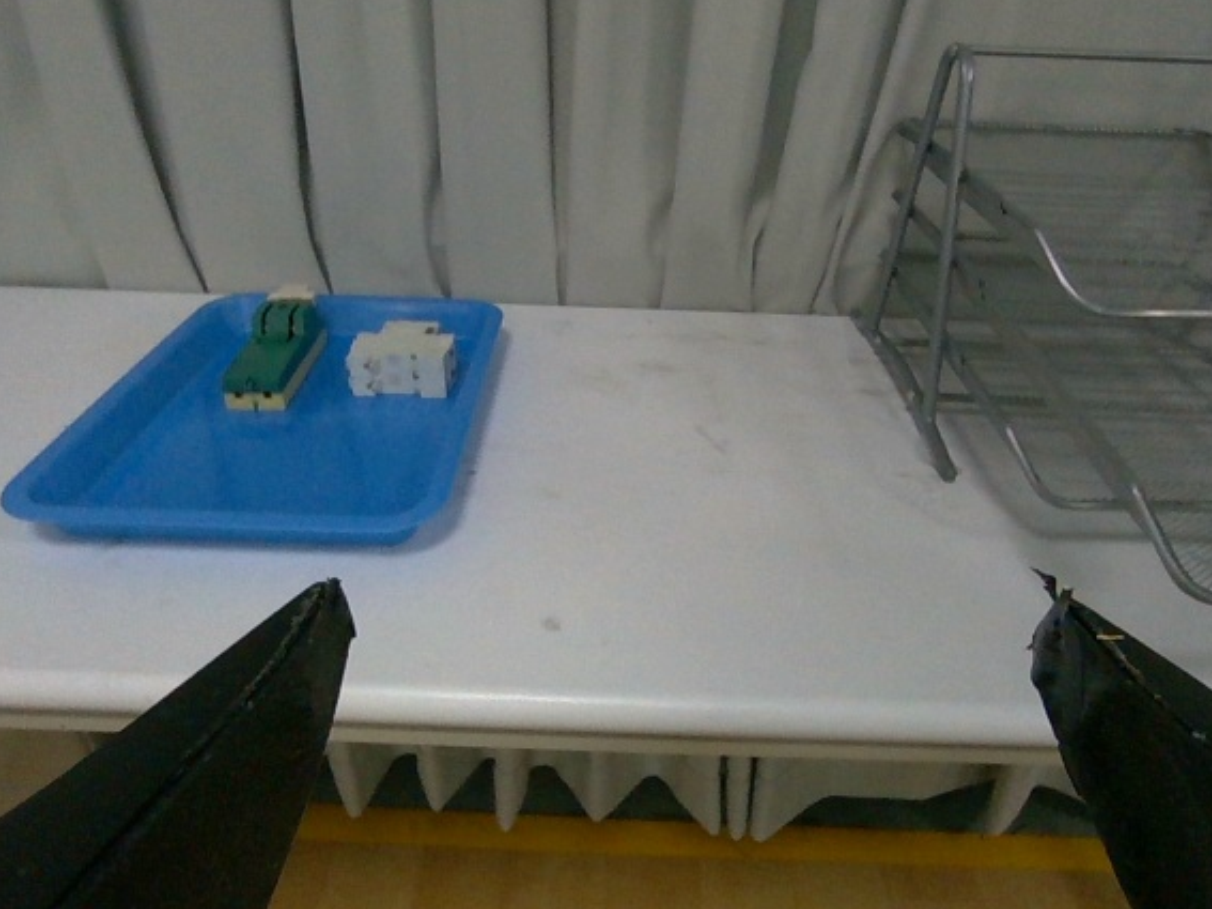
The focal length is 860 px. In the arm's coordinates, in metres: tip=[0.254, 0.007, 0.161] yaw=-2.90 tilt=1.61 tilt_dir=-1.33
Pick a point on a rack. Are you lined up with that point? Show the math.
Rack: at (1089, 300)
Going straight down, the gripper lands: below the image
Offset right in the image ≈ 0.252 m
Offset up in the image ≈ 0.346 m
Image right, in the arm's axes = (cos(yaw), sin(yaw)) = (cos(-2.90), sin(-2.90)) = (-0.971, -0.239)
Image up, in the arm's axes = (-sin(yaw), cos(yaw)) = (0.239, -0.971)
Move = offset right × image right + offset up × image up = 0.252 × (-0.971, -0.239) + 0.346 × (0.239, -0.971) = (-0.162, -0.396) m
New position = tip + move = (0.254, 0.007) + (-0.162, -0.396) = (0.092, -0.389) m
Distance to move = √((-0.162)² + (-0.396)²) = 0.428 m
Lined up (within 0.02 m)? 0.428 ≥ 0.02, so no
